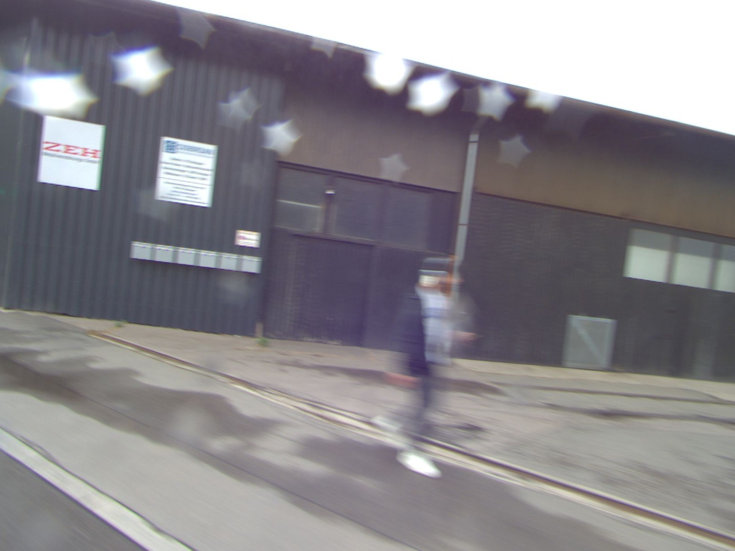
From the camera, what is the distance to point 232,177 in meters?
9.35

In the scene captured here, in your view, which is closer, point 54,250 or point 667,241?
point 54,250

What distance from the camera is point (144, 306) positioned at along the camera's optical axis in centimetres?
906

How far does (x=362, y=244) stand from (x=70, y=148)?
5.98 metres

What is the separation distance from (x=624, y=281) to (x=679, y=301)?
1793 millimetres

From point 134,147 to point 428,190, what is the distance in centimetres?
617

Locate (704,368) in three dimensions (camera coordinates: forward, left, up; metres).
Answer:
(12.15, -9.14, -2.43)

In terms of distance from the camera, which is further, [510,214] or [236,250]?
[510,214]

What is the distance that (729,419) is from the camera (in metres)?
8.36

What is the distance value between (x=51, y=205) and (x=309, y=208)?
194 inches

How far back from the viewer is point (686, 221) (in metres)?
11.9

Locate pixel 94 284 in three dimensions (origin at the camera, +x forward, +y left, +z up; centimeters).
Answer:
(891, 533, -18)

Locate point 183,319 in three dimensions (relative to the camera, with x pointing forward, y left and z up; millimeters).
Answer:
(9275, 3761, -862)

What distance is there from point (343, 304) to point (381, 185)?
272 cm

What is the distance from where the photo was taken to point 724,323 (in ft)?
40.0

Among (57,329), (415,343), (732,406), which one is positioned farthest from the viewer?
(732,406)

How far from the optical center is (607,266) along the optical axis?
11306mm

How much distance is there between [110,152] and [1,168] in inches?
86.8

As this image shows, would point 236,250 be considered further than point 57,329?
Yes

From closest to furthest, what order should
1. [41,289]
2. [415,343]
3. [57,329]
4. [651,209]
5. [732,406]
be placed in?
[415,343] → [57,329] → [41,289] → [732,406] → [651,209]

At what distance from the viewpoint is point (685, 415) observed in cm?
823

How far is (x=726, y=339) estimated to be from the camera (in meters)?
12.2

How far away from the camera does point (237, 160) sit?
30.8 feet
